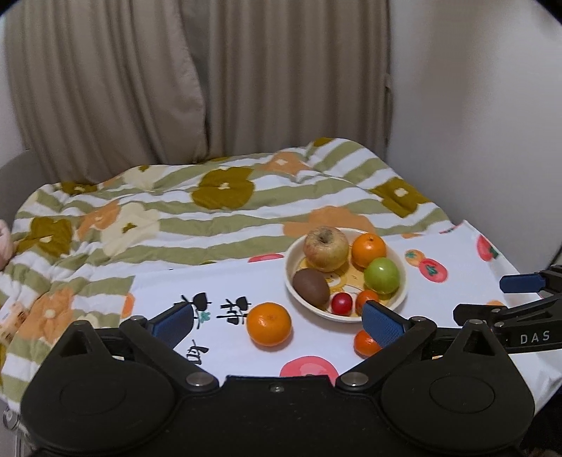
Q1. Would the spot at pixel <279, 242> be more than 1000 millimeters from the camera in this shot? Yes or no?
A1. No.

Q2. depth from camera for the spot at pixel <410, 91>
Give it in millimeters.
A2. 1042 millimeters.

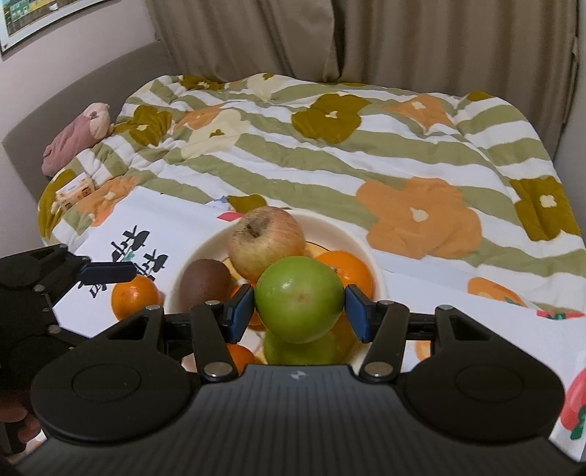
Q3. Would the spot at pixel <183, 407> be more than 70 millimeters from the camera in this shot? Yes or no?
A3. No.

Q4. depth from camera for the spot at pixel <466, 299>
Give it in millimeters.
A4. 226 millimeters.

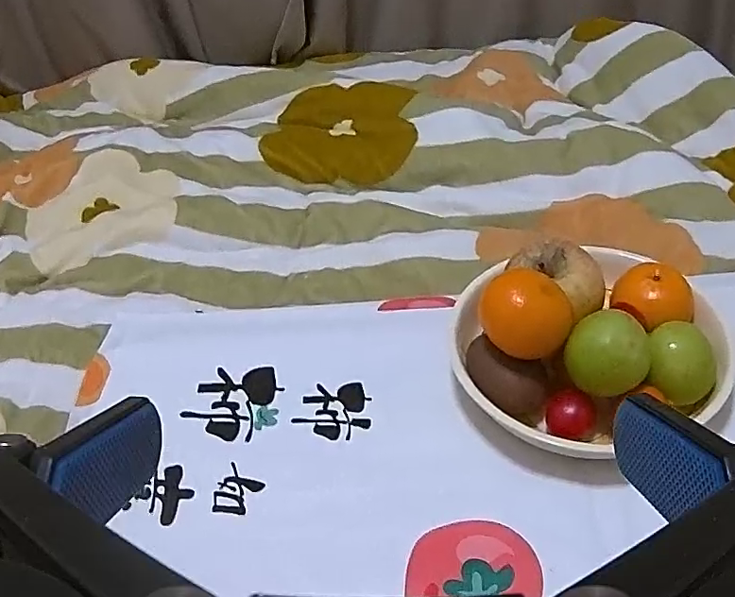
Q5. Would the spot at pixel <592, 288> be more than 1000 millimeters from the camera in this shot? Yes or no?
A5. No.

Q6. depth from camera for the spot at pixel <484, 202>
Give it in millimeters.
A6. 957 millimeters.

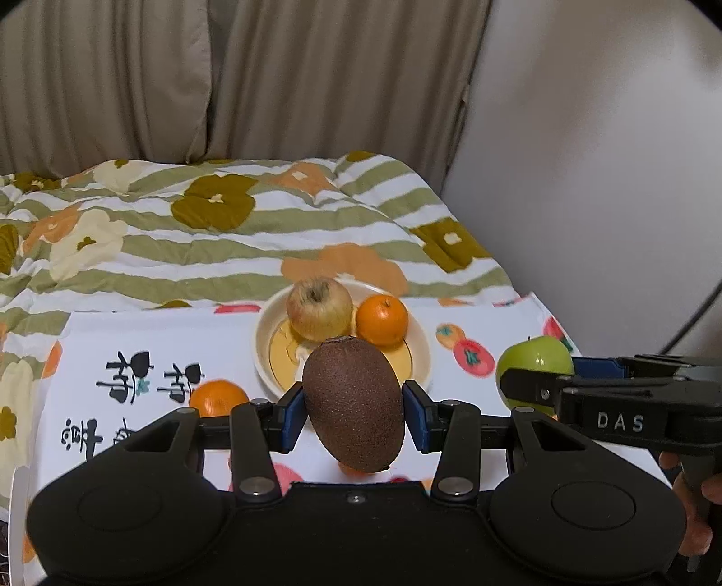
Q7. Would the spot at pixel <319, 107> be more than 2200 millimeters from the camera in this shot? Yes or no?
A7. No.

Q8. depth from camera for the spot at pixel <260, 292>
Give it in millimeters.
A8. 682 millimeters.

